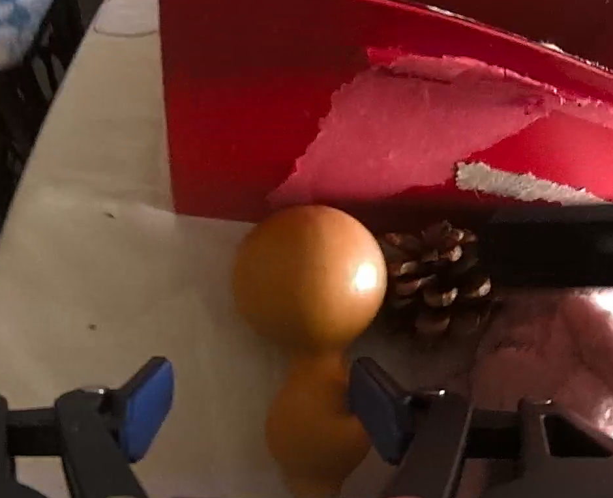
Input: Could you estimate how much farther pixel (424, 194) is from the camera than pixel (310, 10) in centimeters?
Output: 7.8 centimeters
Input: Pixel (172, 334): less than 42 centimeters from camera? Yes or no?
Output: Yes
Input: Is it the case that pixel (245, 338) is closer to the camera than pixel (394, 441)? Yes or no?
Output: No
